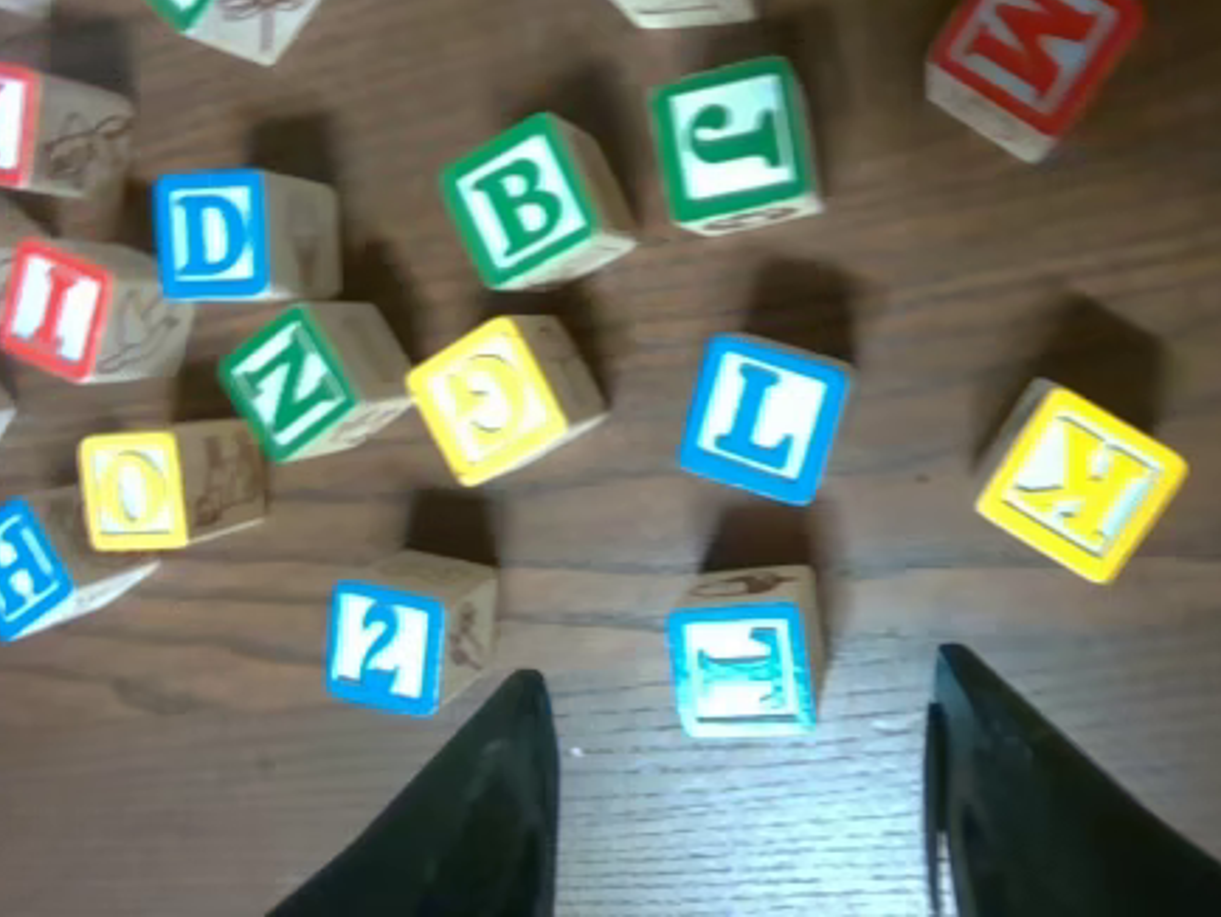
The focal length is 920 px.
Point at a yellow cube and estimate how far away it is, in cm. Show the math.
Location: (504, 392)
Opposite edges: (432, 429), (578, 356)
Span in the image = √((578 - 432)² + (429 - 356)²) = 163 px
Real span ≈ 3.8 cm
Depth = focal length × real span / span in the image = 920 × 3.8 / 163 = 21.4 cm
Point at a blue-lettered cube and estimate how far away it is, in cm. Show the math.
Location: (772, 392)
Opposite edges: (744, 488), (785, 347)
Span in the image = √((785 - 744)² + (488 - 347)²) = 147 px
Real span ≈ 3.1 cm
Depth = focal length × real span / span in the image = 920 × 3.1 / 147 = 19.4 cm
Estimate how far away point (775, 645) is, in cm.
19.8
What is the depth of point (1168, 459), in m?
0.178
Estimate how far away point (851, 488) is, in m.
0.222
